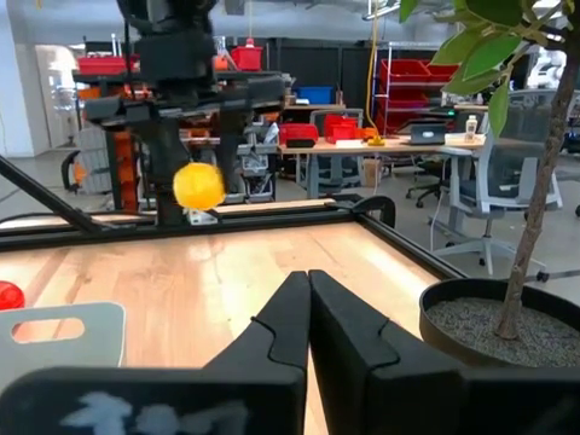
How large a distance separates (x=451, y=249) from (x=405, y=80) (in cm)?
220.8

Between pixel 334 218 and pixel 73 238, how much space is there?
19.27 inches

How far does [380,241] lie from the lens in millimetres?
706

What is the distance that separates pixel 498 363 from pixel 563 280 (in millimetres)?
2728

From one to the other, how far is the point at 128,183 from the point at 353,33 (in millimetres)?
3204

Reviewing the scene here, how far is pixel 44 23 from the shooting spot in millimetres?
4170

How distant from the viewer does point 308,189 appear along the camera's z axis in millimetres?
3046

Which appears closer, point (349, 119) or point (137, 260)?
point (137, 260)

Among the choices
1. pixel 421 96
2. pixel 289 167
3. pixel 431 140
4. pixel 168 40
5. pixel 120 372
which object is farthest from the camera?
pixel 421 96

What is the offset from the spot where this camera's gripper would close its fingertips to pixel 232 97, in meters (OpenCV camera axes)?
(-0.057, -0.128, 0.243)

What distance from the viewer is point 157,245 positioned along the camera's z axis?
0.670 meters

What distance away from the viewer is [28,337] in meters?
0.406

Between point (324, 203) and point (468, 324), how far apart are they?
0.587 metres

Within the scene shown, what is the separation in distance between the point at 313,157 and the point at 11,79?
357.9 cm

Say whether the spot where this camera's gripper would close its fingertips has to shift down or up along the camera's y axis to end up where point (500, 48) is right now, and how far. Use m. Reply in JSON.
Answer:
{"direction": "up", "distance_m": 0.105}

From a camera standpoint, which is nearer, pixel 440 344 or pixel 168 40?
pixel 440 344

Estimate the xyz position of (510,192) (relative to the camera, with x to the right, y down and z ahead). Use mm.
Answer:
(1262, -142, 2305)

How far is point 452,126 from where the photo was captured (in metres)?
3.151

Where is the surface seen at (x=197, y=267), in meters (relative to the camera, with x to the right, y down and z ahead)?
(-0.142, 0.077, 0.590)

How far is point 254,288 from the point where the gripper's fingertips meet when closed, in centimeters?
43.0

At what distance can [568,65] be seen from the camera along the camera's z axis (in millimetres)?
231

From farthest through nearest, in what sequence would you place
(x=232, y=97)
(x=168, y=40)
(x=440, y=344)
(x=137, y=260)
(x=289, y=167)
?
(x=289, y=167) > (x=137, y=260) > (x=232, y=97) > (x=168, y=40) > (x=440, y=344)

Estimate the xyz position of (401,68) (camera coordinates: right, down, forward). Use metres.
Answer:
(1.154, -1.550, 4.118)

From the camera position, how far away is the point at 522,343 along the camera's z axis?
0.913 ft

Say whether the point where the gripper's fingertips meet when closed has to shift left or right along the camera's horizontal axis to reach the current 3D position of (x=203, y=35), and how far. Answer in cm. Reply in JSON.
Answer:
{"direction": "left", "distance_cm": 7.5}

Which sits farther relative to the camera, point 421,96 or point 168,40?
point 421,96

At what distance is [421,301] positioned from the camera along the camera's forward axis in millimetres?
306
